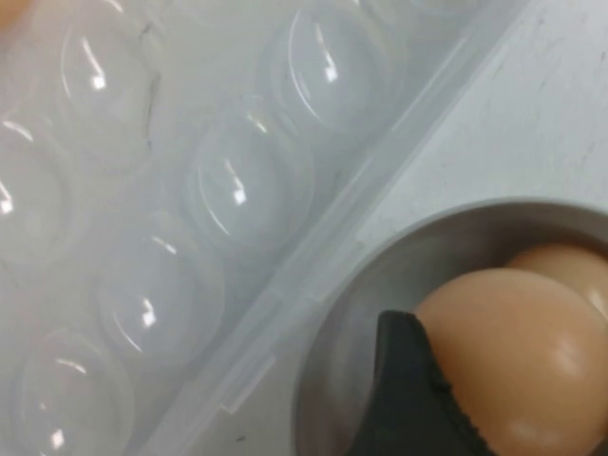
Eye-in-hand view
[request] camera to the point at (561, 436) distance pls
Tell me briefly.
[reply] Along the camera's viewing axis, the point at (561, 436) is 10.4 cm out.
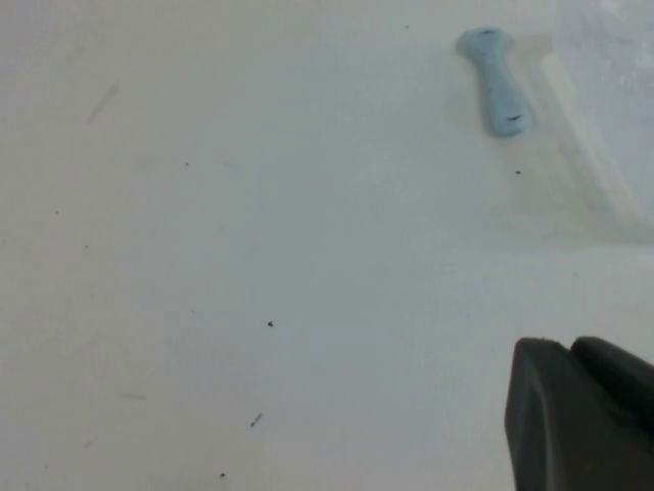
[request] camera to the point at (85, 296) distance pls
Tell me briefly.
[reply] Along the camera's viewing axis, the point at (85, 296) is 32.6 cm out.
